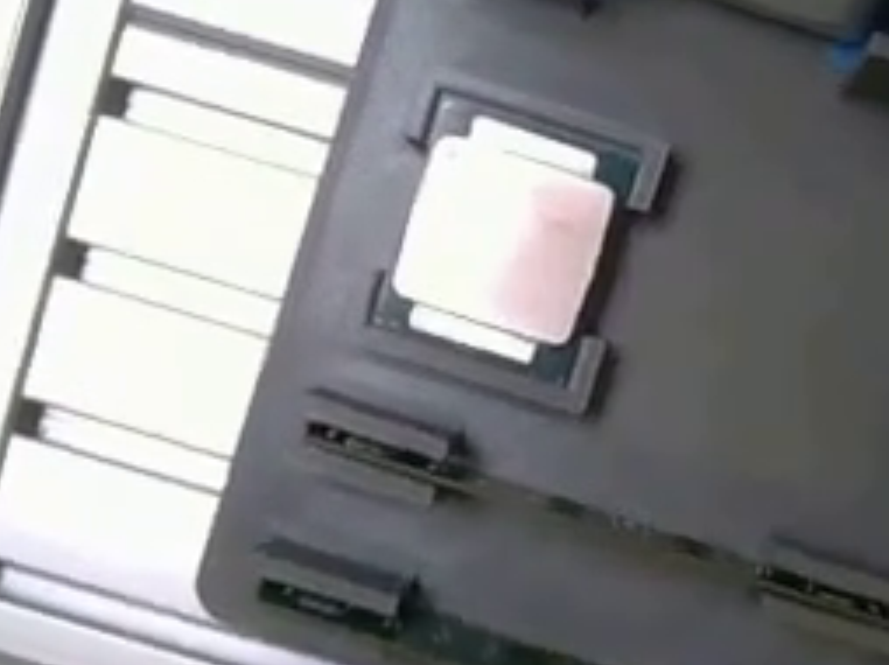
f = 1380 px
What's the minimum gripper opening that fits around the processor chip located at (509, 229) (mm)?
42 millimetres

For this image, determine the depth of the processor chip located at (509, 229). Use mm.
305 millimetres

